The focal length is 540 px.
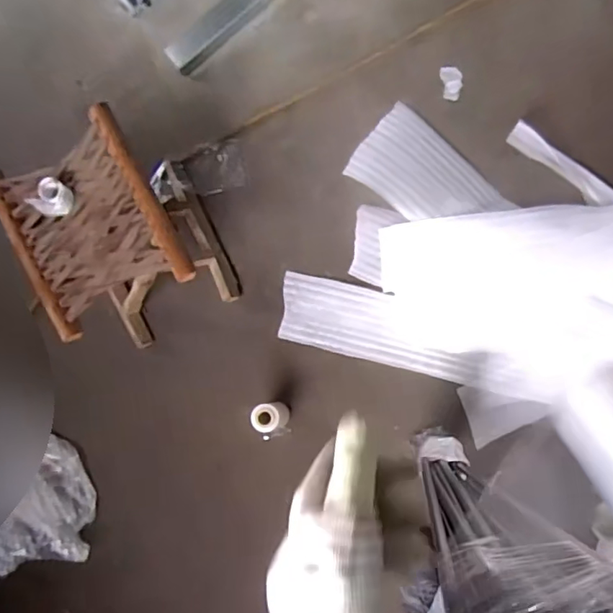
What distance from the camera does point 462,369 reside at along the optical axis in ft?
3.32

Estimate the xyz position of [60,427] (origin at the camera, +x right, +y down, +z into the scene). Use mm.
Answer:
(-491, 251, 1137)

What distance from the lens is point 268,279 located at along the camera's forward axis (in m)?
1.13

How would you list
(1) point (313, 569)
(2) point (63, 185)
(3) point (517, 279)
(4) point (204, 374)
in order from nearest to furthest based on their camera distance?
(1) point (313, 569) → (2) point (63, 185) → (3) point (517, 279) → (4) point (204, 374)

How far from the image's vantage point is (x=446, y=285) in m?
1.03

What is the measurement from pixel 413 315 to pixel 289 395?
0.30 m

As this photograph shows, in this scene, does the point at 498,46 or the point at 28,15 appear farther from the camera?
the point at 28,15

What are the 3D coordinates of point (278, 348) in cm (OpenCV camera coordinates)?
(-5.5, 8.9, 111.6)

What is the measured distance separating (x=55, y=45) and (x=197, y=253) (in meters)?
0.48

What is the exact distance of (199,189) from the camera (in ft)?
3.78

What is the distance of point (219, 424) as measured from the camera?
1.15 meters

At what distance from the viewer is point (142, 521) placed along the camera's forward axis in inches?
46.37

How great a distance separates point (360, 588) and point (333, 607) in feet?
0.05

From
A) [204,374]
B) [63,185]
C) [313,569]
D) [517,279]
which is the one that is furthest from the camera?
[204,374]

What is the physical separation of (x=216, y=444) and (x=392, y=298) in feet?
1.60

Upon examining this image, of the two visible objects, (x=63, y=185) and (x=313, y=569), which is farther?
(x=63, y=185)

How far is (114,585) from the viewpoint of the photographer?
1150mm

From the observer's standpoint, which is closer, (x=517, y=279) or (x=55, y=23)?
(x=517, y=279)

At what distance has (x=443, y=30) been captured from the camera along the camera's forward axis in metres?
1.07

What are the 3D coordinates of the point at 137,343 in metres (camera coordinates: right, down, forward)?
(-0.335, 0.080, 1.134)

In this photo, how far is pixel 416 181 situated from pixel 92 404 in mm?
789

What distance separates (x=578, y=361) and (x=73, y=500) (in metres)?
1.05

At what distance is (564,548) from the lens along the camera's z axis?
0.27 meters
